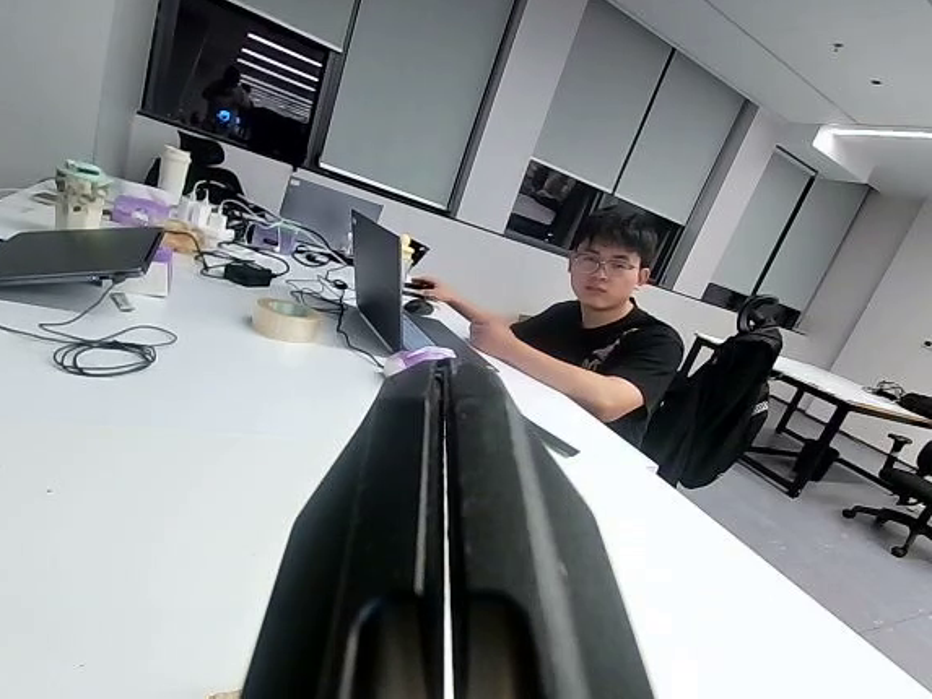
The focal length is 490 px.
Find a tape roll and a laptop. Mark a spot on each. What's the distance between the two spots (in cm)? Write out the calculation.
Tape roll: at (287, 321), depth ~ 81.8 cm
Laptop: at (399, 329), depth ~ 90.2 cm
Difference in the image plane ~ 18.2 cm
Depth difference = 90.2 - 81.8 = 8.4 cm
Distance = sqrt(difference in the image plane**2 + depth difference**2) = sqrt(18.2**2 + 8.4**2) = 20.0 cm
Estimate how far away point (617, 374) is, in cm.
108.8
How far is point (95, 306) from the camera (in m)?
0.70
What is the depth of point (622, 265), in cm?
113.6
